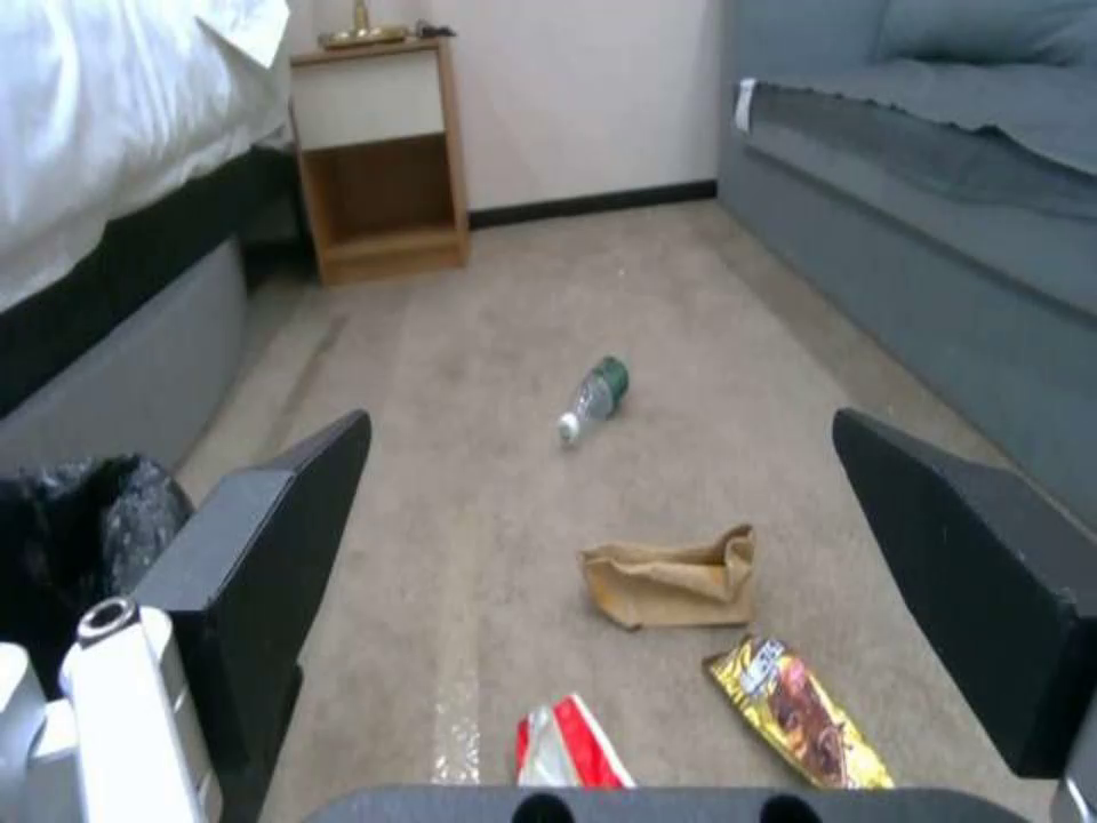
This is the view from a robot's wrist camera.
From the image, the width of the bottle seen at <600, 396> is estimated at 2.4 in.
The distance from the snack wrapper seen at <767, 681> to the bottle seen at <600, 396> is 17.2 in.
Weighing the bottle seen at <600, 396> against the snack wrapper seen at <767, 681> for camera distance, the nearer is the snack wrapper.
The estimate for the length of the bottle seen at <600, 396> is 5.7 in.
